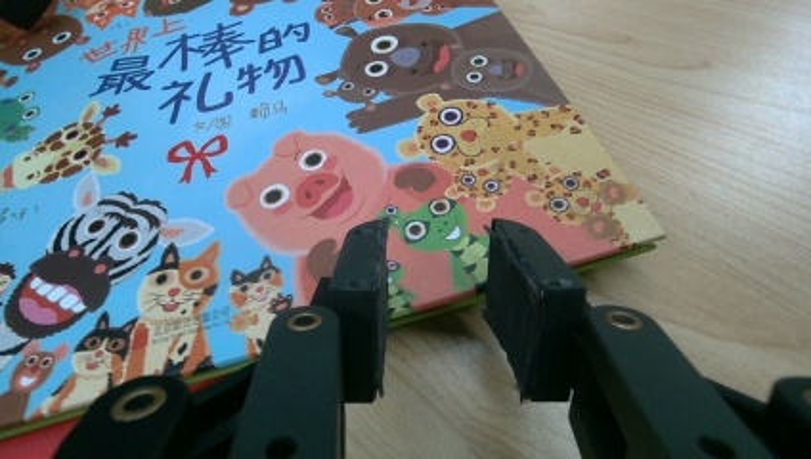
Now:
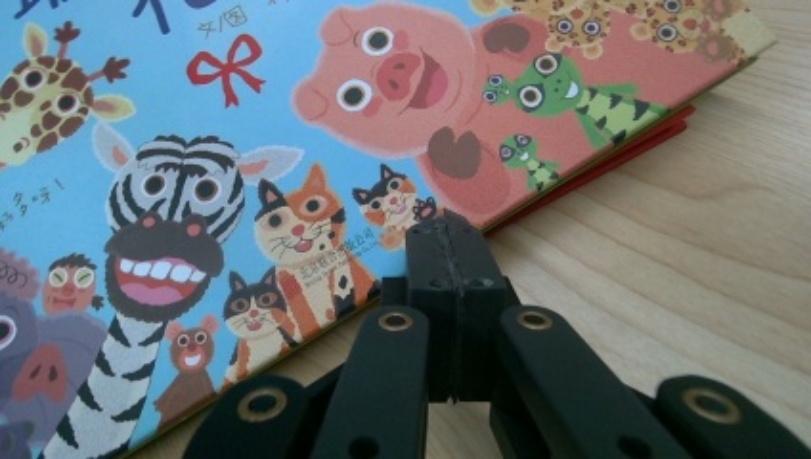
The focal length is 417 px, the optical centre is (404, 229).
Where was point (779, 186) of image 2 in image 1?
[670, 249]
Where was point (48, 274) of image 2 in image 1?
out of view
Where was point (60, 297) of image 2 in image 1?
out of view
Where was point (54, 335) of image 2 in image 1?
out of view
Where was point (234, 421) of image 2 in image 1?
on the gripper
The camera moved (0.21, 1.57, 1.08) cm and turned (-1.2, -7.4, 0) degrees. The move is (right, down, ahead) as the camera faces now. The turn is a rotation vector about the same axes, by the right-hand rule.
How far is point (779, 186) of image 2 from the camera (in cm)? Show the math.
Match in image 1: (670, 249)
Lens distortion: small
With the camera's turn undone = (670, 249) rotated by (1.2, 7.4, 0) degrees = (753, 242)
Disparity in y = 242 - 186 = 56 px
Pixels from centre = 242 - 229 = 13 px
Depth = (focal length * move down - pixels from centre * move ahead) / disparity = (417 * 1.57 - 13 * 1.08) / 56 = (654.69 - 14.04) / 56 = 640.65 / 56 = 11.4 cm
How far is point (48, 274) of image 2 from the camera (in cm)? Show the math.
Match in image 1: out of view, so can't triangulate
Estimated depth ~ 11.7 cm
